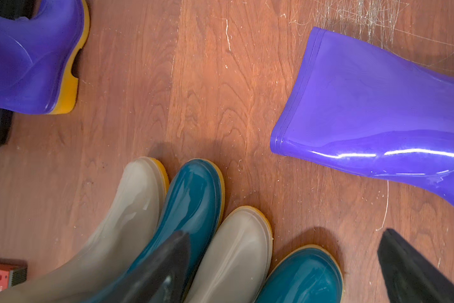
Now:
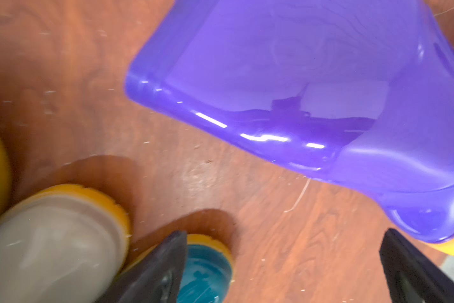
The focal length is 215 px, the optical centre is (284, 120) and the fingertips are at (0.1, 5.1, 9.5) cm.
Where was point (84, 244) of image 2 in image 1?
[253, 238]
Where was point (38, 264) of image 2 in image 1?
[235, 246]
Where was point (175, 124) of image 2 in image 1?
[291, 167]
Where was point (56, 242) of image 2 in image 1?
[241, 234]
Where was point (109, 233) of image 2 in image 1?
[264, 233]
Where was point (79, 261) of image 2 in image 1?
[251, 248]
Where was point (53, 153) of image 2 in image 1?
[239, 191]
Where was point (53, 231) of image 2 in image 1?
[240, 228]
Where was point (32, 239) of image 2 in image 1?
[231, 233]
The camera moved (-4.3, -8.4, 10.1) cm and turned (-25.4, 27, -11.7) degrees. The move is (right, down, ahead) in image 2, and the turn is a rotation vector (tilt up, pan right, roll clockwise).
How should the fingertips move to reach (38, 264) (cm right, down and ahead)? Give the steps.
Same point in image 1: (235, 246)
Lens distortion: small
Corrected for the turn = (235, 246) rotated by (25.4, -27, 11.7) degrees = (103, 130)
Disparity in y = 130 - 264 = -134 px
Pixels from centre = 130 - 120 = 10 px
Depth = (focal length * move down - pixels from centre * move ahead) / disparity = (215 * (-8.4) - 10 * 10.1) / (-134) = (-1806 - 101) / (-134) = -1907 / (-134) = 14.2 cm
Right of the camera: about -16.3 cm
Down from the camera: about 8.9 cm
From the fingertips = (right, down, depth) - fingertips = (-16.3, 8.9, 14.2) - (0.1, 5.1, 9.5) = (-16.4, 3.8, 4.7) cm
Between the fingers? no
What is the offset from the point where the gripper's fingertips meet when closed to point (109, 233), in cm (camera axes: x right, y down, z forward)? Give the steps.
Same point in image 1: (264, 233)
Lens distortion: small
Corrected for the turn = (264, 233) rotated by (25.4, -27, 11.7) degrees = (142, 120)
Disparity in y = 120 - 233 = -113 px
Pixels from centre = 120 - 120 = 0 px
Depth = (focal length * move down - pixels from centre * move ahead) / disparity = (215 * (-8.4) - 0 * 10.1) / (-113) = (-1806 - 0) / (-113) = -1806 / (-113) = 16.0 cm
Right of the camera: about -13.0 cm
Down from the camera: about 7.9 cm
From the fingertips = (right, down, depth) - fingertips = (-13.0, 7.9, 16.0) - (0.1, 5.1, 9.5) = (-13.1, 2.8, 6.5) cm
Between the fingers? no
